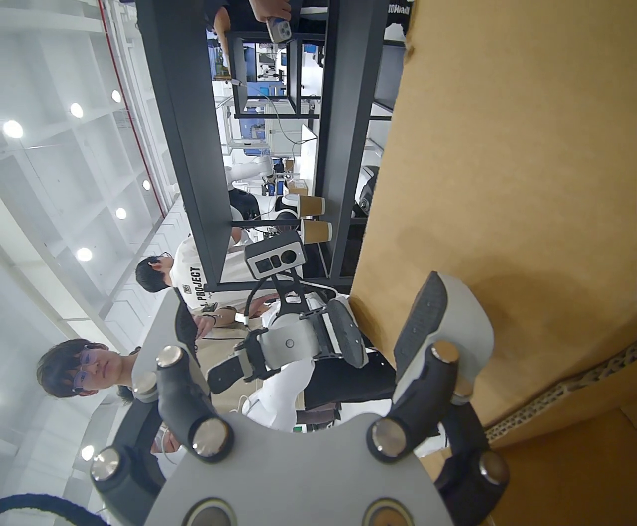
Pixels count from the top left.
**Question:** How far does the point at (170, 59) lie from the point of view of this shot?
A) 8.1 inches
B) 14.0 inches
C) 24.4 inches
**Answer:** B

**Question:** What depth would a depth sensor at the camera report for the point at (520, 186)?
A) 3.6 inches
B) 6.2 inches
C) 2.1 inches
D) 1.2 inches
**Answer:** A

**Question:** Depth-wise, which is further back, the point at (417, 358) or the point at (171, 40)?
A) the point at (171, 40)
B) the point at (417, 358)
**Answer:** A

**Question:** Between the point at (170, 59) and the point at (347, 386), how far is it?
A) 16.2 inches
B) 35.5 inches
**Answer:** B

**Question:** Which one is farther, camera-wise: the point at (118, 302) or the point at (426, 417)?
A) the point at (426, 417)
B) the point at (118, 302)
**Answer:** B

**Question:** how far the point at (520, 186) from the point at (417, 358)
A) 6.9 inches
B) 4.7 inches
C) 3.2 inches
**Answer:** C

**Question:** Find the depth of the point at (347, 386).
A) 8.3 inches
B) 30.6 inches
C) 16.0 inches
**Answer:** B

